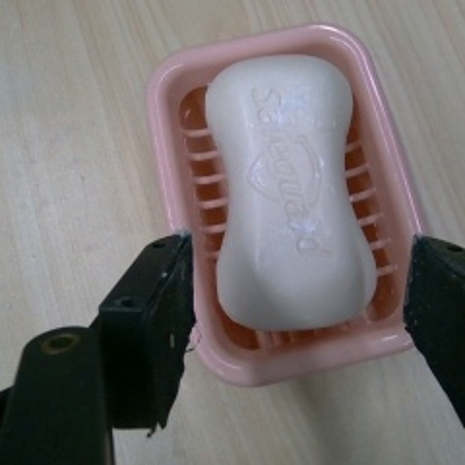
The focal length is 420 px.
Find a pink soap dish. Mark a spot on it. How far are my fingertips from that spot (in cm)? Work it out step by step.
Where the fingertips would meet: at (292, 256), depth ≈ 11.2 cm
Pink soap dish: at (252, 357), depth ≈ 13.4 cm
Ahead = object depth - fingertip depth = 13.4 - 11.2 = 2.2 cm
Right of the fingertips ≈ -1.1 cm
Down from the fingertips ≈ 3.3 cm
Straight-line distance = sqrt(ahead^2 + right^2 + down^2) = sqrt(2.2^2 + (-1.1)^2 + 3.3^2) = 4.1 cm
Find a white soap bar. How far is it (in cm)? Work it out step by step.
Pixel: (295, 264)
Edges: (281, 57), (299, 328)
Size in the image = sqrt((299 - 281)^2 + (328 - 57)^2) = 272 px
True size ≈ 8.7 cm
Depth = focal length * true size / size in the image = 420 * 8.7 / 272 = 13.4 cm
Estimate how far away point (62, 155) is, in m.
0.182
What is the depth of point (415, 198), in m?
0.146
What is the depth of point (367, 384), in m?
0.163
